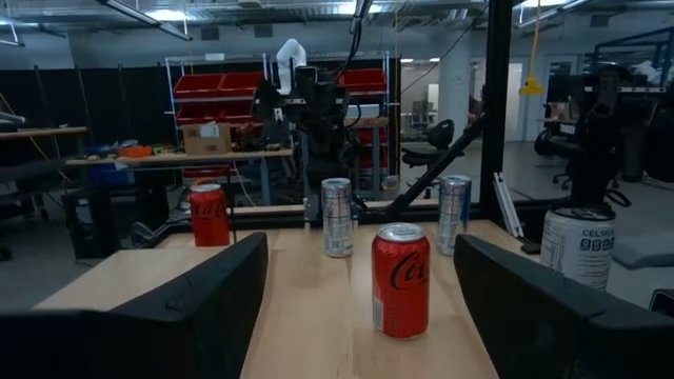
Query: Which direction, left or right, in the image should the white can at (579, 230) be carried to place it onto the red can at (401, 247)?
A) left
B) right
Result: A)
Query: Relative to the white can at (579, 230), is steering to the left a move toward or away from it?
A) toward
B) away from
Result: B)
